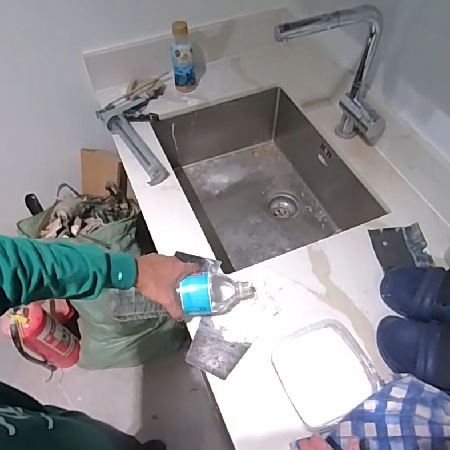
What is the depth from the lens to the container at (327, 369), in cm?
61.9
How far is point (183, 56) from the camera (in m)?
0.971
